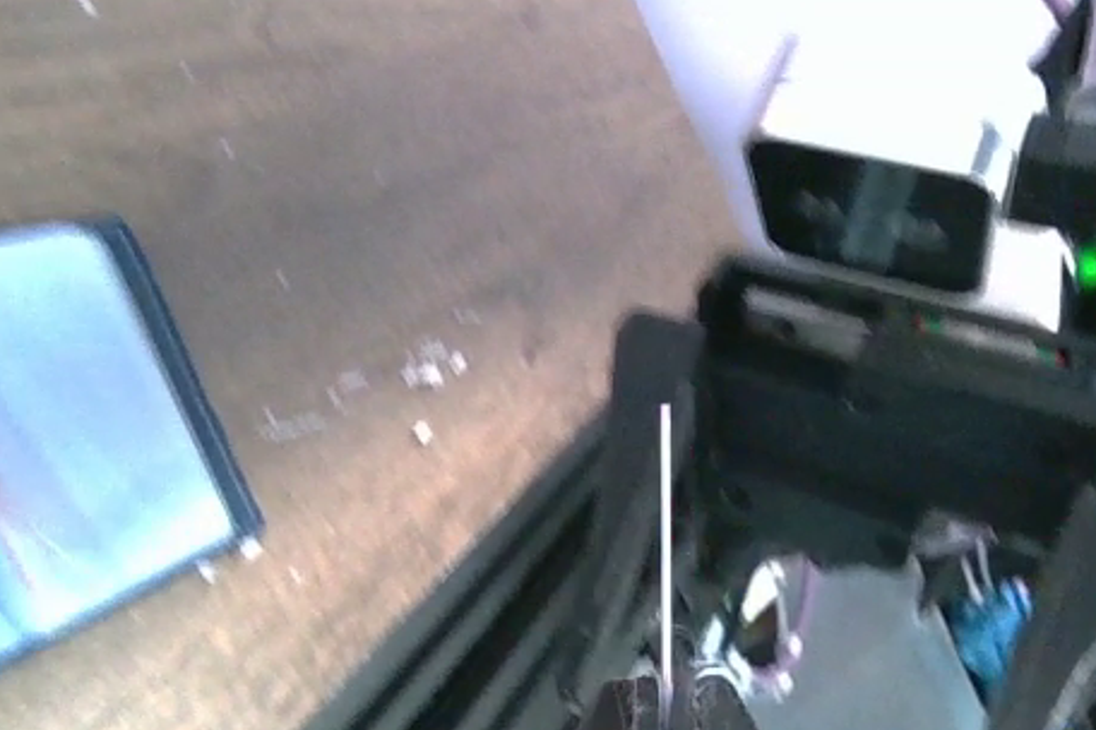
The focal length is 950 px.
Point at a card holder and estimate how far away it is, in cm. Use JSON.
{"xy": [51, 440], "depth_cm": 23.6}
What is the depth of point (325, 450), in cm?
32.4
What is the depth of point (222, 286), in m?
0.31
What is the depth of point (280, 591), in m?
0.29
